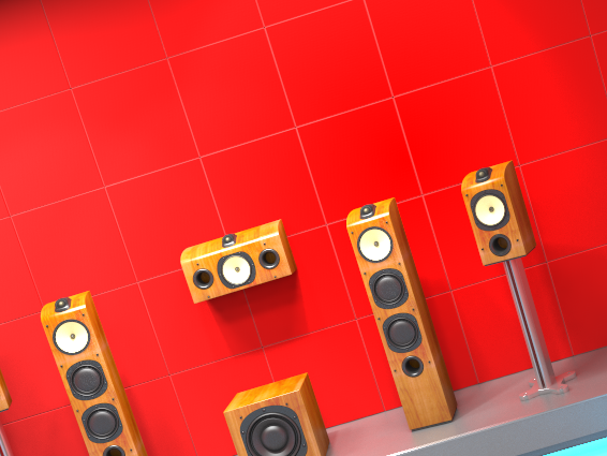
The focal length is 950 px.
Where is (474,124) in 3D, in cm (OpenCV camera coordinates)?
(84, -51, 465)

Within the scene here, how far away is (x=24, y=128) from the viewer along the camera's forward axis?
4.89 metres

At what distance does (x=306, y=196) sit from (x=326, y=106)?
45cm

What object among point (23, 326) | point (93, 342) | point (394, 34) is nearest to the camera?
point (93, 342)

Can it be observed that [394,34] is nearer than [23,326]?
Yes

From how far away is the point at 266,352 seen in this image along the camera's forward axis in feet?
15.9

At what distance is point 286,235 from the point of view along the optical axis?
4.79 m

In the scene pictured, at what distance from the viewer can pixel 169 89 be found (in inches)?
189

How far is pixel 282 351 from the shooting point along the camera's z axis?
4837 millimetres

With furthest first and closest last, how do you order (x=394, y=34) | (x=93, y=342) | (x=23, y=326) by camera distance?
(x=23, y=326) → (x=394, y=34) → (x=93, y=342)

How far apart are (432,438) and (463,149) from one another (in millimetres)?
1448

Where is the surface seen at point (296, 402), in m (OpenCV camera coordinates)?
(-0.03, 0.78, 4.22)

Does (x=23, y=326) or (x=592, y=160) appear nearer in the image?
(x=592, y=160)

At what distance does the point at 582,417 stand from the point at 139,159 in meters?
2.47

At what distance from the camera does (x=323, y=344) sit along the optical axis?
481cm

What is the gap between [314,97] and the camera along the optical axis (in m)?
4.73

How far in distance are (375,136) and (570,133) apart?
953 millimetres

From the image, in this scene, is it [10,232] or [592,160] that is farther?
[10,232]

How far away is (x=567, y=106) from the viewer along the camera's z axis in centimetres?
460

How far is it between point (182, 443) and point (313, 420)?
0.93m

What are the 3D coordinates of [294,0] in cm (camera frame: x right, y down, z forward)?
(-4, -109, 471)

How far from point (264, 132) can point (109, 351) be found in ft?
4.24

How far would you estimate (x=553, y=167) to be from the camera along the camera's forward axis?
4.63 metres
